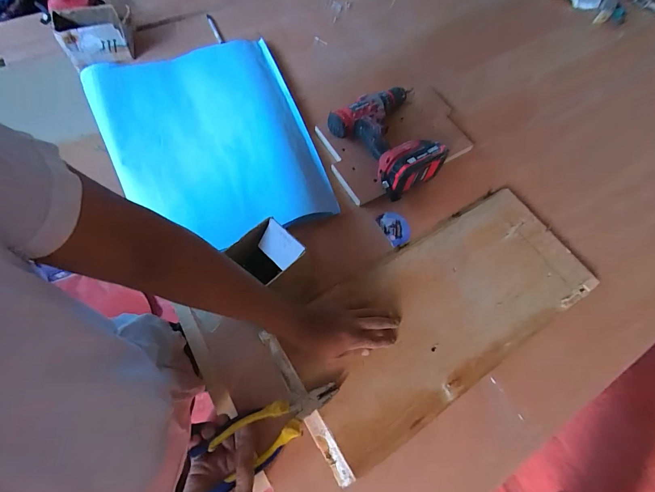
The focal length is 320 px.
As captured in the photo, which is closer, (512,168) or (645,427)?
(512,168)

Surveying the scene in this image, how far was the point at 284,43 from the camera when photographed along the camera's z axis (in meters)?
0.823

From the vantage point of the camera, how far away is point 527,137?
70.1 centimetres

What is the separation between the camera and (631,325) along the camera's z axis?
567 mm

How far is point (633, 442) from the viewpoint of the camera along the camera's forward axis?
1.193m

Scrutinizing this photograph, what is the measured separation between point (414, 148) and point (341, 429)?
1.541ft

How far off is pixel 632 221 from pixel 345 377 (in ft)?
2.146

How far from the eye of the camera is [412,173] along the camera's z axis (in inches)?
22.60

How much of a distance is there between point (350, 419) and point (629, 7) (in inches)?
50.26

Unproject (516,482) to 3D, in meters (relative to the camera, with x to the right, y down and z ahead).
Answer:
(0.653, 0.815, 1.121)

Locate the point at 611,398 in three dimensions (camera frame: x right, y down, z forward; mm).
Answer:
(1097, 587, 1251)

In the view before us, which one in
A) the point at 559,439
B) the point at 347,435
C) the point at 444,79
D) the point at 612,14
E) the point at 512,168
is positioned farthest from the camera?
the point at 559,439

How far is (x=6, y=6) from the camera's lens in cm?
132.0

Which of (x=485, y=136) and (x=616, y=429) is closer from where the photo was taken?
(x=485, y=136)

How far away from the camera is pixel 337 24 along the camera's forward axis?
2.935 ft

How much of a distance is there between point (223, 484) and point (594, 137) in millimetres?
949

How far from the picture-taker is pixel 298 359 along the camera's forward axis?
1.598 ft

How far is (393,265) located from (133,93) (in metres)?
0.746

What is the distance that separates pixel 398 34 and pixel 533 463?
4.716 feet

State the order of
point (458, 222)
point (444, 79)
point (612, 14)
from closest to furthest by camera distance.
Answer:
1. point (458, 222)
2. point (444, 79)
3. point (612, 14)

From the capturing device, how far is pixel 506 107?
72.9 cm

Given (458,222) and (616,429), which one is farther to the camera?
(616,429)

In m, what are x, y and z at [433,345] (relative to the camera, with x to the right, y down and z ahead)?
(0.169, 0.159, 0.519)
